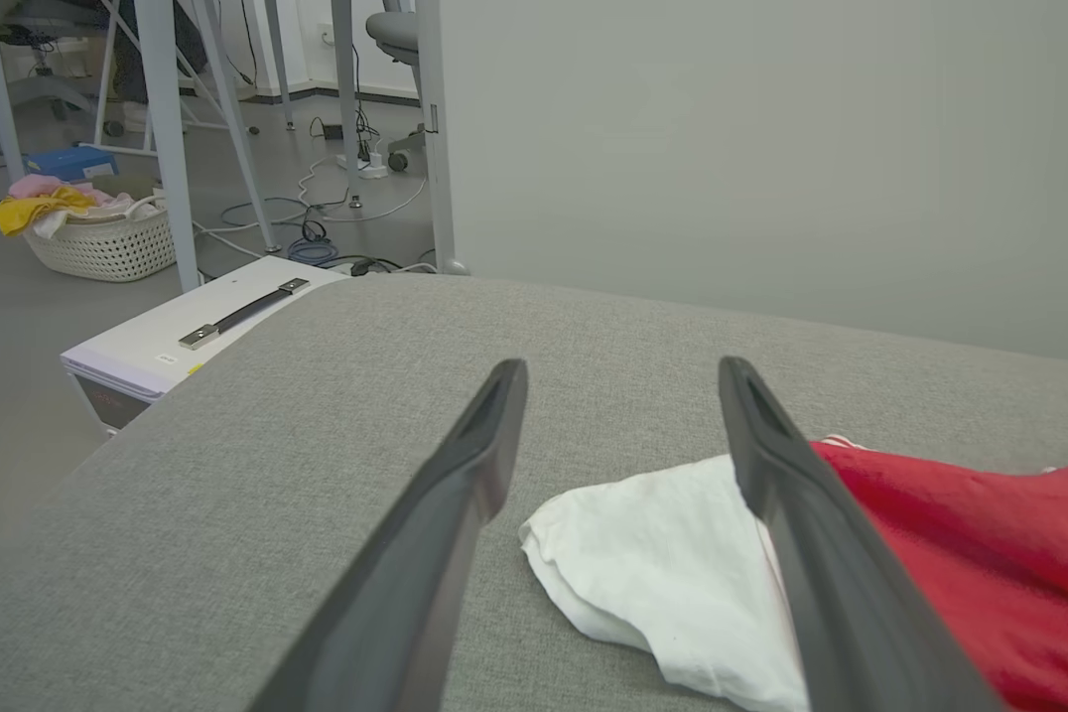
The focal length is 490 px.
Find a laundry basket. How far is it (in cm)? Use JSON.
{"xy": [119, 249], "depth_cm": 96.3}
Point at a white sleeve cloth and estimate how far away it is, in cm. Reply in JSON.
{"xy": [648, 549], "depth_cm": 21.7}
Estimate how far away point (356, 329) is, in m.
0.36
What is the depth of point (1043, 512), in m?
0.21
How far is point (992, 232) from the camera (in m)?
0.59
